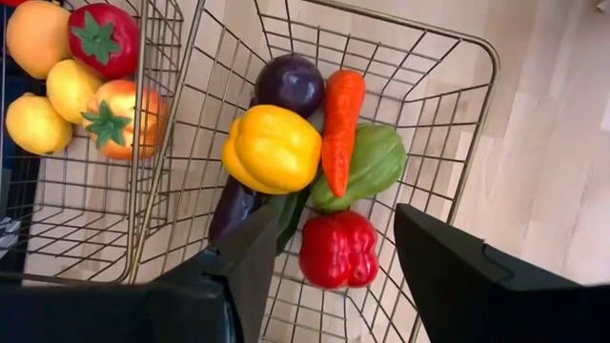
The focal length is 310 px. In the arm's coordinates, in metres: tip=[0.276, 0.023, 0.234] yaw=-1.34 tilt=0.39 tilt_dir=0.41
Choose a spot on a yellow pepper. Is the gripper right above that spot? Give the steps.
Yellow pepper: pixel (274, 147)
Going straight down, the gripper lands at: (329, 198)
Offset right in the picture ≈ -0.045 m
Offset up in the picture ≈ 0.043 m
Picture right, in the arm's axes = (cos(yaw), sin(yaw)) = (cos(-1.34), sin(-1.34)) = (0.229, -0.973)
Picture up, in the arm's axes = (-sin(yaw), cos(yaw)) = (0.973, 0.229)
Move = offset right × picture right + offset up × picture up = -0.045 × (0.229, -0.973) + 0.043 × (0.973, 0.229) = (0.032, 0.054) m
Target = tip + move = (0.276, 0.023) + (0.032, 0.054) = (0.308, 0.077) m
Distance to move = √(0.032² + 0.054²) = 0.063 m
Lined up (within 0.02 m)? 0.063 ≥ 0.02, so no
